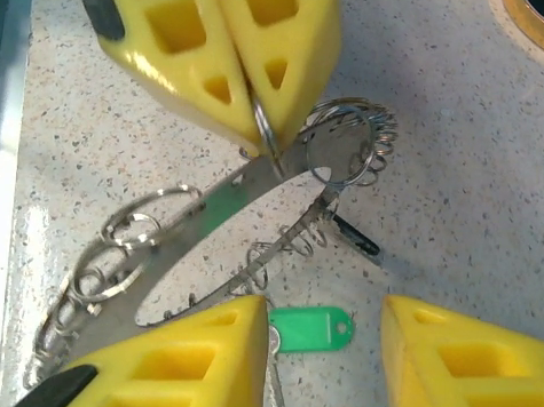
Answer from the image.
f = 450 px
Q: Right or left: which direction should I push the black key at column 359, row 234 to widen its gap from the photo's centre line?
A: right
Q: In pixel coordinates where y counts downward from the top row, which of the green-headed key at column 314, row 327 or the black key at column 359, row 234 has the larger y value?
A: the green-headed key
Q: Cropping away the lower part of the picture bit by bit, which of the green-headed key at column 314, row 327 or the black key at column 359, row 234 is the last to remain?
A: the black key
